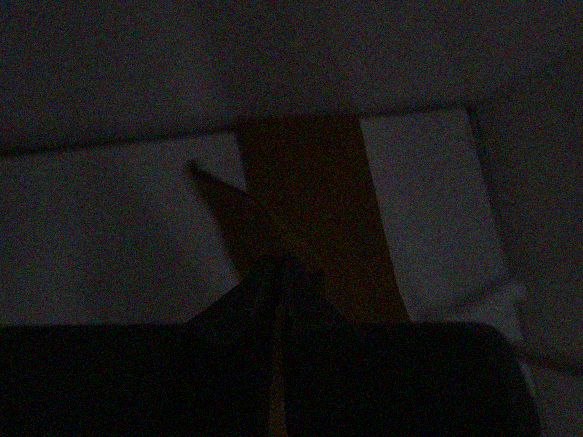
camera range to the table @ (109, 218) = 35.0 cm
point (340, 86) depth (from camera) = 38.9 cm
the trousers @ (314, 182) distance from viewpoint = 44.7 cm
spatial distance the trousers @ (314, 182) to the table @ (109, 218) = 23.4 cm
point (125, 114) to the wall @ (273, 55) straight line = 14.9 cm
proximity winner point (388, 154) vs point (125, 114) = Point (125, 114)
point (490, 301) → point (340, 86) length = 40.4 cm
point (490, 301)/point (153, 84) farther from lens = Point (490, 301)
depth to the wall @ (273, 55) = 28.7 cm
